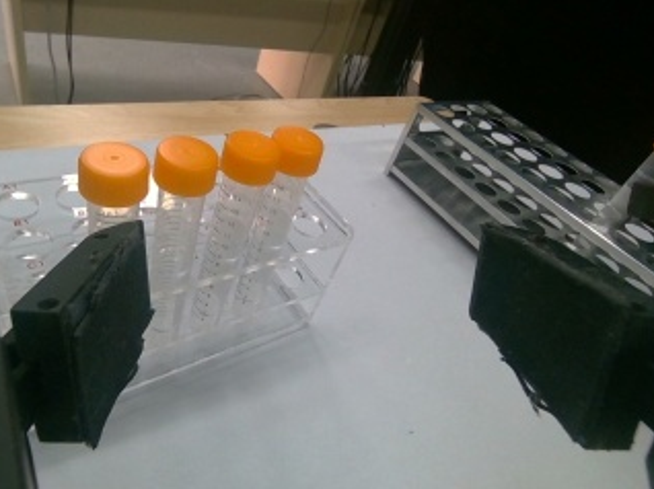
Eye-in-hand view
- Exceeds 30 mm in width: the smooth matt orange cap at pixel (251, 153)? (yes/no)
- No
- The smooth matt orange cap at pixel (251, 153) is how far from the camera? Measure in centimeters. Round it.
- Approx. 16 cm
